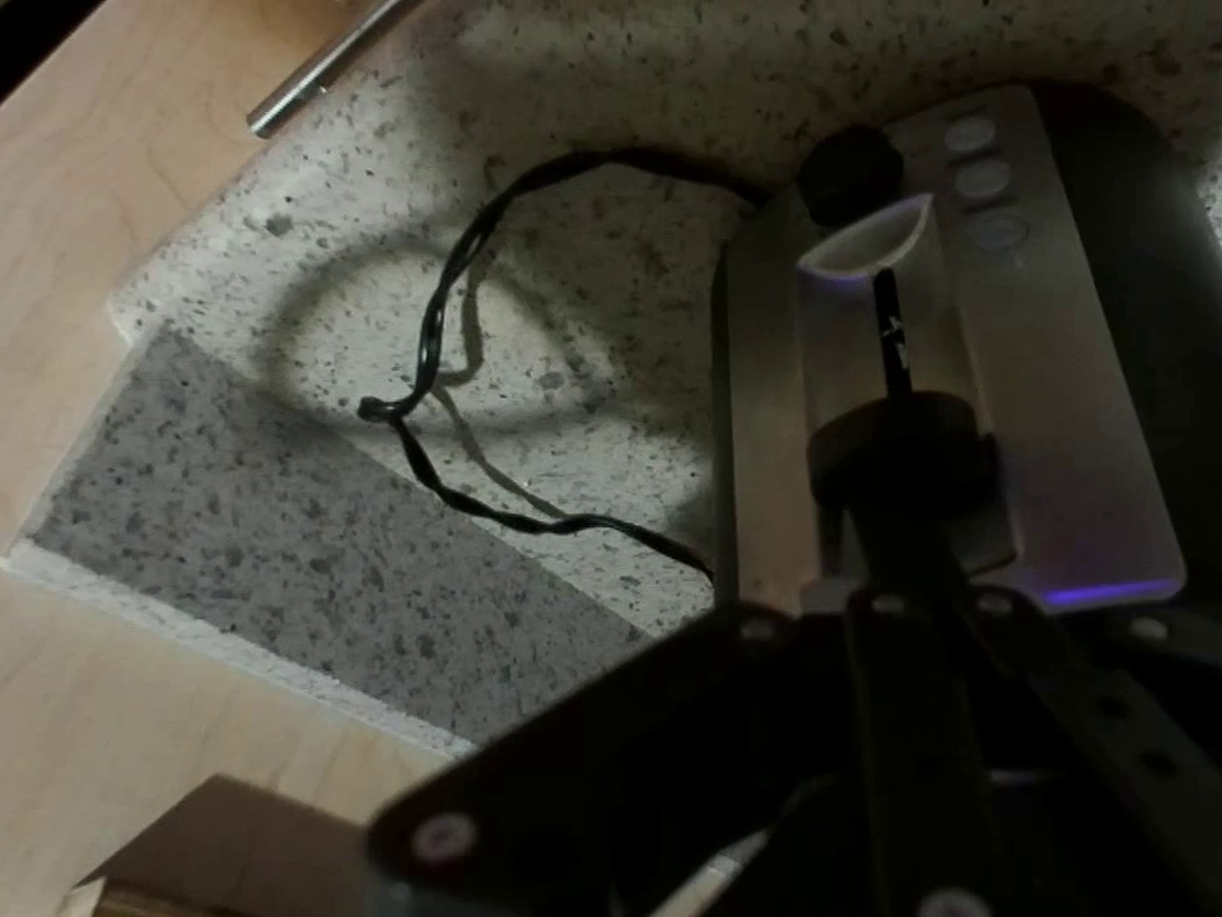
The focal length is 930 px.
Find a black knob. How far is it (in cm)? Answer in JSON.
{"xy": [852, 173], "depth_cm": 25.2}
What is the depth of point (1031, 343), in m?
0.203
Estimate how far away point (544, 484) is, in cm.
42.7
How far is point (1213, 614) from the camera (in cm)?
16.0
